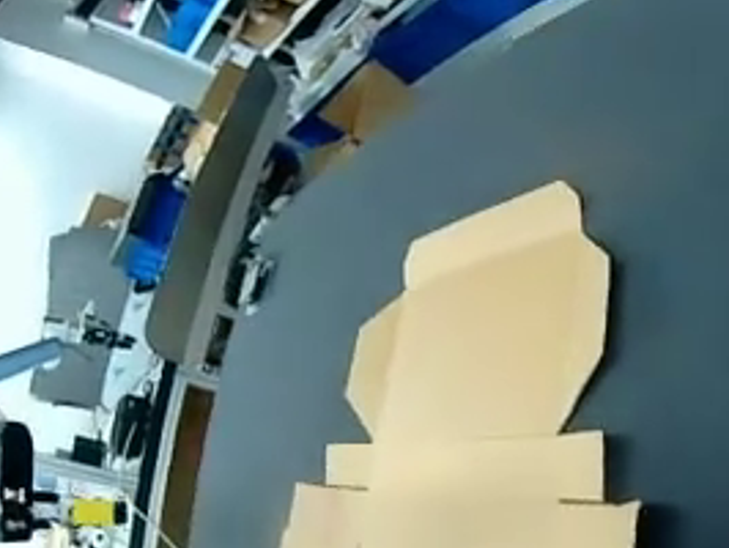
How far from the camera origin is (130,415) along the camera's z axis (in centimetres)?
143.1

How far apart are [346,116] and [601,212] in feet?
6.649

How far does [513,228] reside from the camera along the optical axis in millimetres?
412

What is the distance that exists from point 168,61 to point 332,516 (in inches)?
146.59

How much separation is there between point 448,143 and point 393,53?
2.260 meters

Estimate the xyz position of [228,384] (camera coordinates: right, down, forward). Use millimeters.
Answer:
(-207, 158, 847)

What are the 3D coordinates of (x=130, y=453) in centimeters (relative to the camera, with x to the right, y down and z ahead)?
(-64.5, 43.7, 141.4)

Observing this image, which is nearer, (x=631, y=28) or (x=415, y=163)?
(x=631, y=28)

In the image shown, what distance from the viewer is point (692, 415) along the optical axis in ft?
0.778

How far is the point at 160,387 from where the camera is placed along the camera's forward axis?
4.833 feet

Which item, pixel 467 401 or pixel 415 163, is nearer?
pixel 467 401

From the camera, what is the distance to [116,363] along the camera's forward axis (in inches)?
101.80

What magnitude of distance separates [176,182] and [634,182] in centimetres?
239.1

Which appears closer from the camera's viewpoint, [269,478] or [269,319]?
[269,478]

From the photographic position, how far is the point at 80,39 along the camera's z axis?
326.8 cm

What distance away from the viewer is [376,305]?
54.5 centimetres

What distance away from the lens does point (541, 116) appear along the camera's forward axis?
0.453 metres

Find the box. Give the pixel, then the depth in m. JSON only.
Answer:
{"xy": [470, 508], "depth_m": 0.337}
